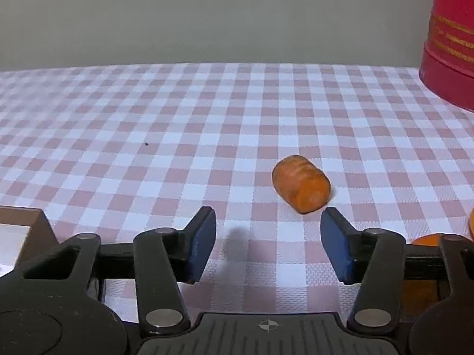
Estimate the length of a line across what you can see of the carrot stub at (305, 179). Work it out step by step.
Physical size ≈ 2.7 cm
Opposite edges: (284, 201), (318, 167)
Size in pixels = √((318 - 284)² + (201 - 167)²) = 48 px
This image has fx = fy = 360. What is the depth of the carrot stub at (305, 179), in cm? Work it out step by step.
Distance from the camera = focal length · physical size / size in pixels = 360 · 2.7 / 48 = 20.3 cm
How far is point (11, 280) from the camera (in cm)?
6.1
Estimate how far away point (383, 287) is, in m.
0.07
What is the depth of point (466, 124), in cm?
28.4
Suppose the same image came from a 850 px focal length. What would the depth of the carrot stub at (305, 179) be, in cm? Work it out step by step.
Distance from the camera = focal length · physical size / size in pixels = 850 · 2.7 / 48 = 47.8 cm
